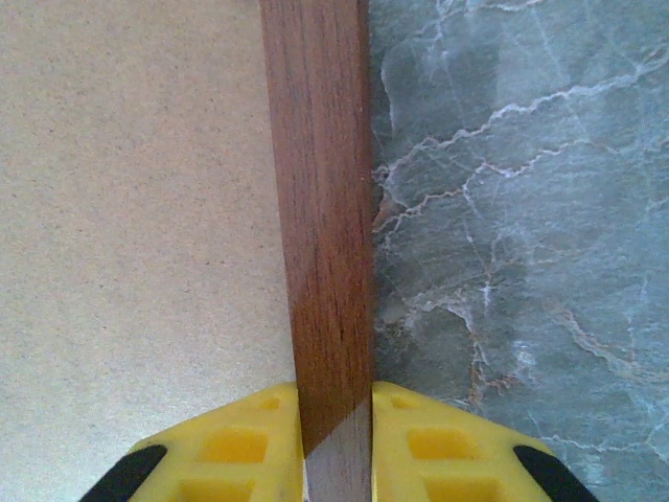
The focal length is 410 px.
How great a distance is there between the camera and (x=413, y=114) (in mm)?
77

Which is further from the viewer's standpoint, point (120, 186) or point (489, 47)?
point (120, 186)

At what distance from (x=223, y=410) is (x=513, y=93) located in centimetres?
7.8

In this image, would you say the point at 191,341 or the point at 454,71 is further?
the point at 191,341

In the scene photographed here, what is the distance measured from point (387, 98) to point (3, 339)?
0.124m

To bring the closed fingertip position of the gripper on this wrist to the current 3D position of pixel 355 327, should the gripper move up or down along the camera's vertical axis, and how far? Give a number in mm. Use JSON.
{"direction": "up", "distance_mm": 20}

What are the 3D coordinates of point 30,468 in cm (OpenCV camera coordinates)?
(-10.2, 7.3, 13.4)

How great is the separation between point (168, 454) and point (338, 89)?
0.209ft

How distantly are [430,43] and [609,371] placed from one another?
7.8 centimetres

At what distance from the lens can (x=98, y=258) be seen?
101mm

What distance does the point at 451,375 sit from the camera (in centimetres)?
9.5

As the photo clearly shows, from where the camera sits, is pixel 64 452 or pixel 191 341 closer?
pixel 191 341

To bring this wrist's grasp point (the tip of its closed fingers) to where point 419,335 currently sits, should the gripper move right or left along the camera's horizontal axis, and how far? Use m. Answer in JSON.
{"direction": "right", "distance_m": 0.018}

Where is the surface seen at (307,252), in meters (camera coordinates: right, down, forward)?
(-0.006, 0.001, 0.077)

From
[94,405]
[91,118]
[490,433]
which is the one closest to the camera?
[490,433]

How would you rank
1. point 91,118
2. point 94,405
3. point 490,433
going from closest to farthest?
point 490,433 → point 91,118 → point 94,405

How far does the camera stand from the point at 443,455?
73 millimetres

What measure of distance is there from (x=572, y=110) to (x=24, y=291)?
0.446 feet

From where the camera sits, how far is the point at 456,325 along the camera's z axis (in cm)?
9.1

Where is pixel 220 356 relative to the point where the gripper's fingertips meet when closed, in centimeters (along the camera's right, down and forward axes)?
(-3.1, -0.7, 1.1)

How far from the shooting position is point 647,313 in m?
0.083

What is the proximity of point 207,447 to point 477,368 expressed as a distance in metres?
0.060

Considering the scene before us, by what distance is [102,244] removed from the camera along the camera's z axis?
9.9 cm

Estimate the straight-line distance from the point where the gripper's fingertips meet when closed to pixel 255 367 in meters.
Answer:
0.024

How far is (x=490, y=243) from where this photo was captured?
0.083 metres

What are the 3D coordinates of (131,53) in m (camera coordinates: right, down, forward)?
(-0.042, -0.039, 0.082)

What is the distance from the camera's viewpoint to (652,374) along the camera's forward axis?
8.7 centimetres
